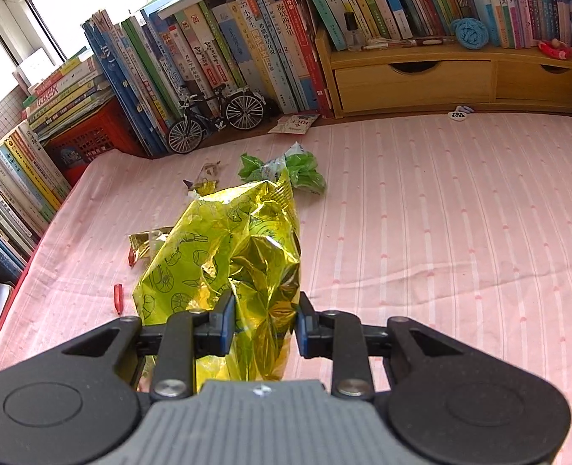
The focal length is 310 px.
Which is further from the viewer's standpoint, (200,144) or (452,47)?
(200,144)

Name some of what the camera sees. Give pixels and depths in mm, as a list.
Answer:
- red crate (89, 138): 504 mm
- toy bicycle (216, 118): 492 mm
- crumpled yellow foil bag (233, 248): 147 mm

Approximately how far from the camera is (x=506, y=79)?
1.069ft

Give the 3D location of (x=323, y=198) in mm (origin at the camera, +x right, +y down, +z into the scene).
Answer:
(42, -38, 352)

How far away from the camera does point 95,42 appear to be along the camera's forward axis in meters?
0.362

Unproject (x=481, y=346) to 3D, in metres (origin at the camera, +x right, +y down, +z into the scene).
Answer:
(0.158, 0.092, 0.205)

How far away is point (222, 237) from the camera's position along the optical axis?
0.161 meters

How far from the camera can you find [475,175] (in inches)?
12.03

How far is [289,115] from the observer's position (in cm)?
49.3

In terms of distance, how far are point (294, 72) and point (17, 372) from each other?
488mm

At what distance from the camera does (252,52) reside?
1.405 ft

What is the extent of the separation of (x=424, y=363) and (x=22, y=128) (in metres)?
0.708

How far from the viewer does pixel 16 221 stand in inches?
16.99

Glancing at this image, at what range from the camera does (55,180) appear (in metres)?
0.532

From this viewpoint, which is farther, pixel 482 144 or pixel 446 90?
pixel 446 90

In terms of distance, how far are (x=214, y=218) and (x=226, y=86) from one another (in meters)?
0.378

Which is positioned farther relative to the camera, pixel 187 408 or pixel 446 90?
pixel 446 90
